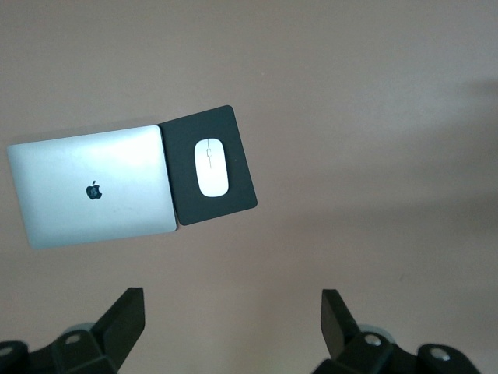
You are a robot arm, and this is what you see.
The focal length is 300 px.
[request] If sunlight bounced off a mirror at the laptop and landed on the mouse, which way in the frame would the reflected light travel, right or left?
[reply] right
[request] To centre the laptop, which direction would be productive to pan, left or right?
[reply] left
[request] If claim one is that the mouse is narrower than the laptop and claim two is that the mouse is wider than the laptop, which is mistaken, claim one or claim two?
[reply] claim two
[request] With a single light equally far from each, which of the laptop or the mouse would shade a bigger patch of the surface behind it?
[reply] the laptop
